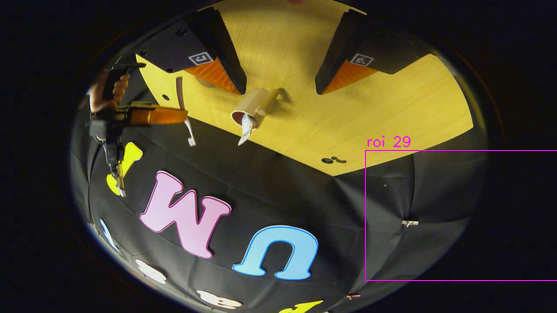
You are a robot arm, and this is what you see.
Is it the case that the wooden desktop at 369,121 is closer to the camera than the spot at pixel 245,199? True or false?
true

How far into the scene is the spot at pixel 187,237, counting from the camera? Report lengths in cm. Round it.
34 cm

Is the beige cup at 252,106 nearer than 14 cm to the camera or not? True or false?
false

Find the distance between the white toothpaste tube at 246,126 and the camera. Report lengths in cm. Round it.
29 cm

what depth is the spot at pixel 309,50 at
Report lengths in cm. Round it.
18 cm

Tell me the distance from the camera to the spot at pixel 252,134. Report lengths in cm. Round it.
58 cm

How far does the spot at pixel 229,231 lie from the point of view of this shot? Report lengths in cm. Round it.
41 cm

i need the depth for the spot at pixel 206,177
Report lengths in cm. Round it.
48 cm

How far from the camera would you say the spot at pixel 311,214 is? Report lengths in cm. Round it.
53 cm

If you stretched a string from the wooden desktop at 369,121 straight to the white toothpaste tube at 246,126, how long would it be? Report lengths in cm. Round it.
30 cm

